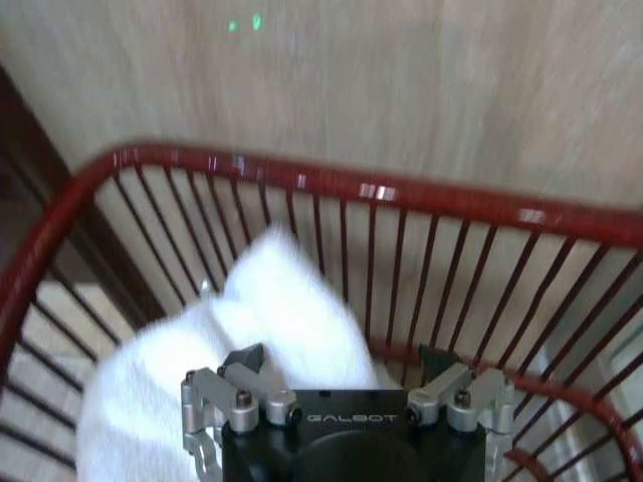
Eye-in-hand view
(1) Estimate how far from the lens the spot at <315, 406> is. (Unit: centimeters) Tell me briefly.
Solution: It's roughly 13.3 cm from the lens.
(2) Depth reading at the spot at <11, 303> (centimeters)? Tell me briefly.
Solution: About 17.2 cm.
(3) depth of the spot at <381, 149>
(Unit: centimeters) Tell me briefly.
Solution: Approximately 25.7 cm.
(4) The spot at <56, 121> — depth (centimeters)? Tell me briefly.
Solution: Its depth is about 28.9 cm.
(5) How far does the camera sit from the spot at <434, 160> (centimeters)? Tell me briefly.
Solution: 25.2 cm, roughly.
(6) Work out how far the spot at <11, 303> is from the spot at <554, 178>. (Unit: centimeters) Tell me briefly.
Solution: 34.6 cm or so.
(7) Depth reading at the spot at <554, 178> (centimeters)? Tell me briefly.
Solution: Its depth is about 23.5 cm.
